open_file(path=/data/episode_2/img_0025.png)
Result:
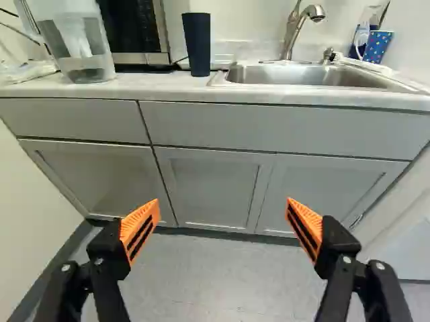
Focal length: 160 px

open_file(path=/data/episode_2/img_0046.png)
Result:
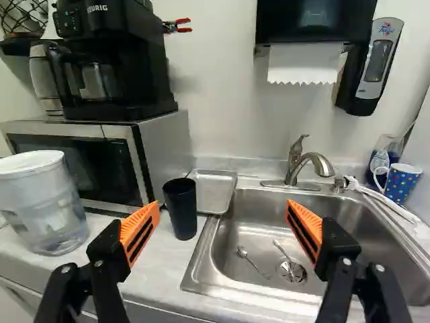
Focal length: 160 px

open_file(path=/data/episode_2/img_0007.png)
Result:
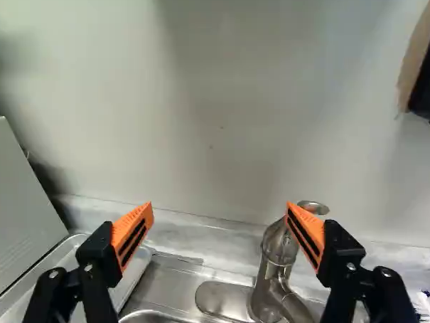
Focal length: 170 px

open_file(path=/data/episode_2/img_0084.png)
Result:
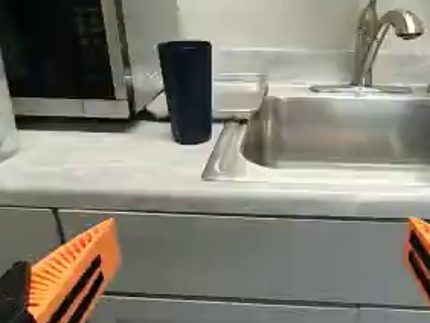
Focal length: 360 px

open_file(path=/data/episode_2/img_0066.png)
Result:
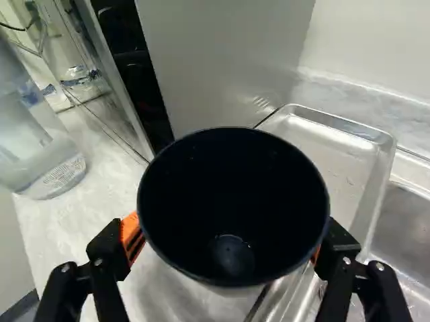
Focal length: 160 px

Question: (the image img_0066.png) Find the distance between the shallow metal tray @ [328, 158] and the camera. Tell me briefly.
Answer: I'd estimate 30.9 cm.

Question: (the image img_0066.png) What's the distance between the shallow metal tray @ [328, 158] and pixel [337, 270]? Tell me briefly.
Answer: Roughly 26.6 cm in a straight line.

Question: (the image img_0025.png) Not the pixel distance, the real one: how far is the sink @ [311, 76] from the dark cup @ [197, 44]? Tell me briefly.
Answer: About 58.9 cm.

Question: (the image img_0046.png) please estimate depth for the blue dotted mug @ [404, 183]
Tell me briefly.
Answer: The camera is 55.5 cm from the blue dotted mug @ [404, 183].

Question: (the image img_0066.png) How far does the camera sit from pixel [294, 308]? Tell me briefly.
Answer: I'd estimate 16.7 cm.

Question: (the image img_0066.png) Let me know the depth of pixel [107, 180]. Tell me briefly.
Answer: 29.2 cm, roughly.

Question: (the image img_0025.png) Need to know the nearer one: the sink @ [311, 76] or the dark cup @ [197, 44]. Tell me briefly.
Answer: Looks like the dark cup.

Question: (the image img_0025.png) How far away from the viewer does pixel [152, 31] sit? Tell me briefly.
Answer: About 53.1 cm.

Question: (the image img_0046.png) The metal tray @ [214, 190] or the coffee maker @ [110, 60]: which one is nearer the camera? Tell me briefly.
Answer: The coffee maker, I think.

